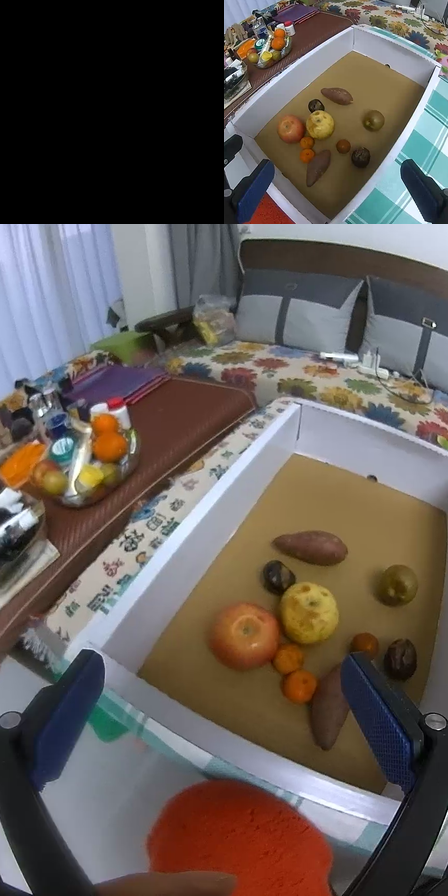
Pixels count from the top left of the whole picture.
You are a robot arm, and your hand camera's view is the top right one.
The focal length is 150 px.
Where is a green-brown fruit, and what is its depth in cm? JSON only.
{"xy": [373, 120], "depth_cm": 32.2}
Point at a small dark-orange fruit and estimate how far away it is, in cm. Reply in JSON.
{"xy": [343, 146], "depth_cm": 31.6}
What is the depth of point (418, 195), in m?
0.078
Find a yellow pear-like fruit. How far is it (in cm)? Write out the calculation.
Pixel: (320, 125)
Edges: (307, 119), (333, 131)
Size in pixels = √((333 − 307)² + (131 − 119)²) = 29 px
True size ≈ 6.4 cm
Distance = focal length × true size ÷ size in pixels = 150 × 6.4 ÷ 29 = 33.1 cm
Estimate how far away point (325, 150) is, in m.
0.310
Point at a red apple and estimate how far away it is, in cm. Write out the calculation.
Pixel: (291, 128)
Edges: (291, 114), (291, 143)
Size in pixels = 143 − 114 = 29 px
True size ≈ 6.4 cm
Distance = focal length × true size ÷ size in pixels = 150 × 6.4 ÷ 29 = 33.1 cm
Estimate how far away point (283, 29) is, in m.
0.631
